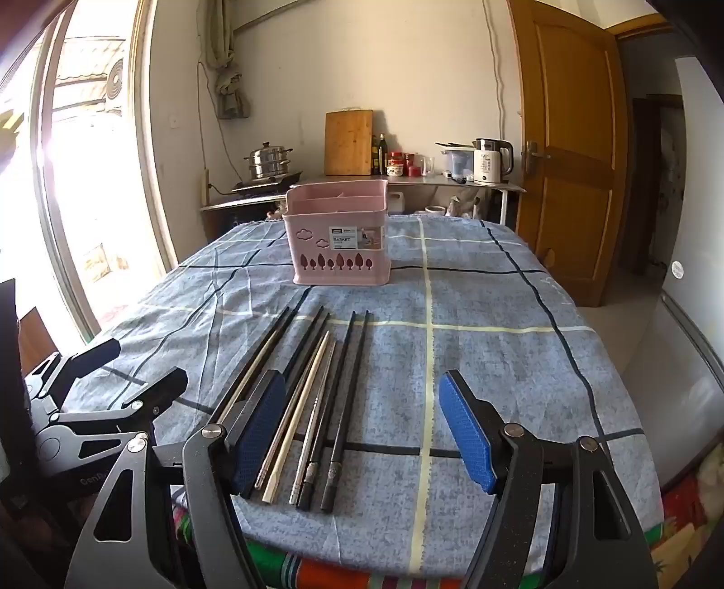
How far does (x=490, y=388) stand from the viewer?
0.22 meters

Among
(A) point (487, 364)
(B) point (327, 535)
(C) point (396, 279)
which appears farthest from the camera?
(C) point (396, 279)

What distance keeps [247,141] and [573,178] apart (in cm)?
211.6

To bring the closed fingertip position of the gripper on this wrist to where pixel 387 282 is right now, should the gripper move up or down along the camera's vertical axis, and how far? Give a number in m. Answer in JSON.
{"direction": "up", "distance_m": 0.068}

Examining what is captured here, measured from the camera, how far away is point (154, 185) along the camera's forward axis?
1115mm

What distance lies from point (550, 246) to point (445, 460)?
5.351ft

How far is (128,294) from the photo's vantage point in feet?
6.69

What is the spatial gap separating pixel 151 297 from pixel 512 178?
1640mm

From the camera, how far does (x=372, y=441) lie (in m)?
0.19

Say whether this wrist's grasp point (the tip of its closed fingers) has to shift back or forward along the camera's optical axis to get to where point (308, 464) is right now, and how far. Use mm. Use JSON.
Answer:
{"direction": "forward", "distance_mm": 50}

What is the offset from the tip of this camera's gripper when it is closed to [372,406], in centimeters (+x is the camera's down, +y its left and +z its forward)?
(4.9, -0.9, 9.3)

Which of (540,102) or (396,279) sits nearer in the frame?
(396,279)

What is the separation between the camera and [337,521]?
140mm

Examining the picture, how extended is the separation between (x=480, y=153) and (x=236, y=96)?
1.65 metres

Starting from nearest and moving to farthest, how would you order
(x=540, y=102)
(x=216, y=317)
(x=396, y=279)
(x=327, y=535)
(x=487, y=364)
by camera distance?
(x=327, y=535) < (x=487, y=364) < (x=216, y=317) < (x=396, y=279) < (x=540, y=102)

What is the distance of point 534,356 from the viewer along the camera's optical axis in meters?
0.25

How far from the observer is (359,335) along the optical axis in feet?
1.01

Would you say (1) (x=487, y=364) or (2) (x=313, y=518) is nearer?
(2) (x=313, y=518)

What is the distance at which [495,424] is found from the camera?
80mm

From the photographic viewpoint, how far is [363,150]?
1532mm

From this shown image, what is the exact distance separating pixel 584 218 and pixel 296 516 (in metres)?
1.83

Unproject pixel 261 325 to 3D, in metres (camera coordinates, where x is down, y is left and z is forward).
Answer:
(0.027, 0.123, 0.331)

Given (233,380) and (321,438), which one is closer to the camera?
(321,438)

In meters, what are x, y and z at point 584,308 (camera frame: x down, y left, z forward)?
(0.027, -1.536, 1.450)

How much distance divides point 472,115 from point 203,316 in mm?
1790

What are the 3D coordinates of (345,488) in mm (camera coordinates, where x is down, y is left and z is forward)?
(126, 10, 162)

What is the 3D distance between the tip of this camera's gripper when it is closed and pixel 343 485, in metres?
0.10
